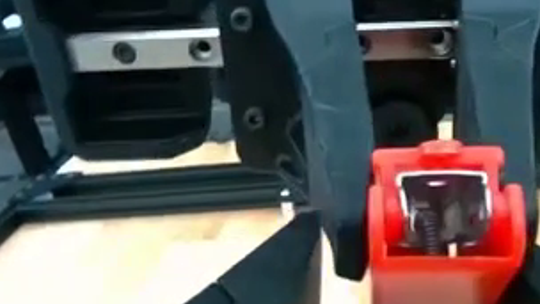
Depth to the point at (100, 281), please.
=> 54.3 centimeters.
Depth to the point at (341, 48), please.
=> 11.9 centimeters.
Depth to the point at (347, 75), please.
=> 11.7 centimeters.
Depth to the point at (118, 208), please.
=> 64.7 centimeters.
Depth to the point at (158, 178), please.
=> 68.7 centimeters.
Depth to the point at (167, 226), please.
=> 60.9 centimeters.
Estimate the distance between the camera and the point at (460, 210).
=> 8.1 centimeters.
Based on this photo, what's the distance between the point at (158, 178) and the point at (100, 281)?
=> 17.0 centimeters.
